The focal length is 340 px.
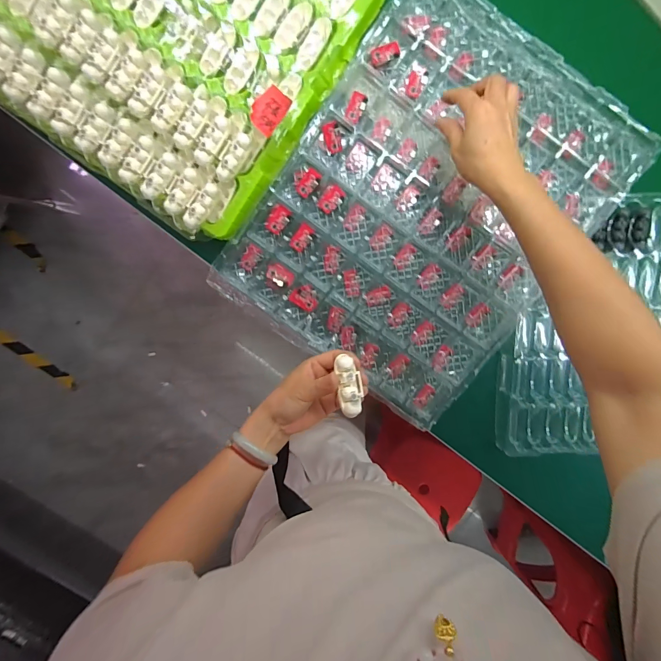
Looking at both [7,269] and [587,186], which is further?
[7,269]

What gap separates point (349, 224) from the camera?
0.465m

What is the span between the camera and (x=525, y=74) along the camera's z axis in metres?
0.399

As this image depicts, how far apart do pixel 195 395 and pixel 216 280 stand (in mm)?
1074

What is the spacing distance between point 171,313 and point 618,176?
135.2 centimetres

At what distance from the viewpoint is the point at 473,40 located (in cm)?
40.2

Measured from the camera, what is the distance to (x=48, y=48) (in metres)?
0.408

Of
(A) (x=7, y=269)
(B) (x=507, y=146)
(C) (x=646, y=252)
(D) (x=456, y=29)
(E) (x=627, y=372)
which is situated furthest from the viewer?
(A) (x=7, y=269)

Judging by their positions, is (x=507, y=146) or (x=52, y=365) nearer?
(x=507, y=146)

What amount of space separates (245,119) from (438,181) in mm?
265

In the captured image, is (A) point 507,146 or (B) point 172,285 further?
(B) point 172,285

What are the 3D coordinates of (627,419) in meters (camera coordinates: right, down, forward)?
(0.222, 0.066, 0.239)

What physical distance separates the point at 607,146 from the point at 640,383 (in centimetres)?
34.5

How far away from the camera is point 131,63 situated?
1.325 ft

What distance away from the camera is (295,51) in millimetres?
410

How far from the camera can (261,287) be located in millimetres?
485

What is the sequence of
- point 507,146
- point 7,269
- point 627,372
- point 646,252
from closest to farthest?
point 627,372 < point 507,146 < point 646,252 < point 7,269

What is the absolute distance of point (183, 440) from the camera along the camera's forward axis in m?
1.437

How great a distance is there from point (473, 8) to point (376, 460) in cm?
93.0

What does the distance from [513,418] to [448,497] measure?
20.10 inches

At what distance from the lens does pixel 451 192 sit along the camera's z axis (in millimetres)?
444

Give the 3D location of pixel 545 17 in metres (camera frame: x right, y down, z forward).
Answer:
(0.341, -0.495, 0.490)

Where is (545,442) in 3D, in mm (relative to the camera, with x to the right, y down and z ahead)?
(344, 177, 521)
